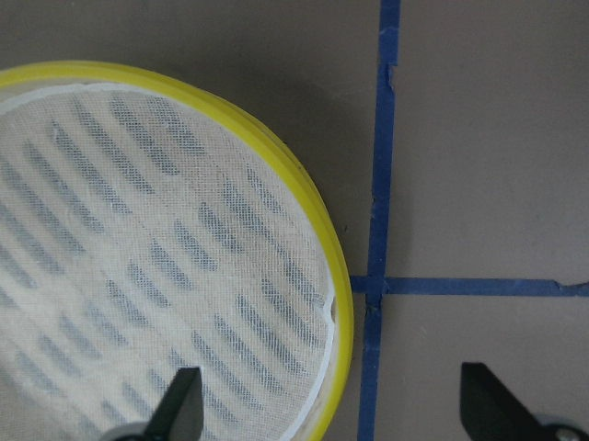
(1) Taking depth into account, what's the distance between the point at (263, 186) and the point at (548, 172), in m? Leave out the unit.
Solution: 0.154
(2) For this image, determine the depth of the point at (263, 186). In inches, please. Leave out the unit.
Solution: 8.0
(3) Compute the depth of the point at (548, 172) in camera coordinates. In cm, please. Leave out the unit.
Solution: 22.9
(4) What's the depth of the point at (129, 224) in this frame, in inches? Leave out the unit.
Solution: 8.4
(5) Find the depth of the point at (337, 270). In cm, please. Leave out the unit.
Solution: 18.6
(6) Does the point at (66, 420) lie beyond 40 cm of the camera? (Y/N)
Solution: N.
